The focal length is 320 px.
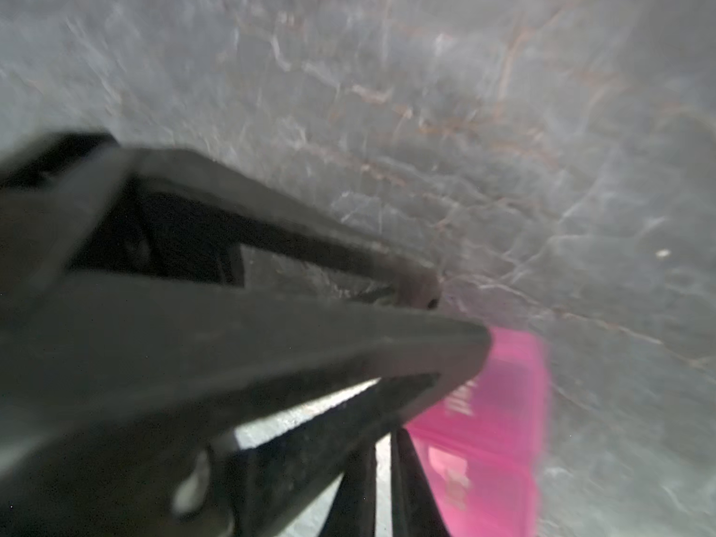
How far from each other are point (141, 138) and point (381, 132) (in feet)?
0.330

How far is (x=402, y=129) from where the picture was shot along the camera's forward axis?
103 mm

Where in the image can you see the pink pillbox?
(493, 423)

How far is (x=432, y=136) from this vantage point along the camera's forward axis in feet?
0.330

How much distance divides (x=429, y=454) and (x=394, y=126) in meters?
0.106

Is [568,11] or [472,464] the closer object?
[568,11]

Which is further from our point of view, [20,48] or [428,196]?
[20,48]

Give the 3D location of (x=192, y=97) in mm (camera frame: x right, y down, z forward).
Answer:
(-63, -61, 126)

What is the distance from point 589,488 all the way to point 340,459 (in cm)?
8.9

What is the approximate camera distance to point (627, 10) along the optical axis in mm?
80

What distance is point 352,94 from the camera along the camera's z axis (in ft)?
0.351

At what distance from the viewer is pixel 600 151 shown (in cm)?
8.7

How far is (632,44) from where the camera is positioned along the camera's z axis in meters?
0.081

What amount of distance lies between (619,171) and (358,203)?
8.0cm

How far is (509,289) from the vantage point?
9.9cm

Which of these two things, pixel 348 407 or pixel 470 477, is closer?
pixel 348 407

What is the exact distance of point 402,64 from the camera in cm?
10.1

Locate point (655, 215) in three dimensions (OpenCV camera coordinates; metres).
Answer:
(0.086, -0.014, 0.084)
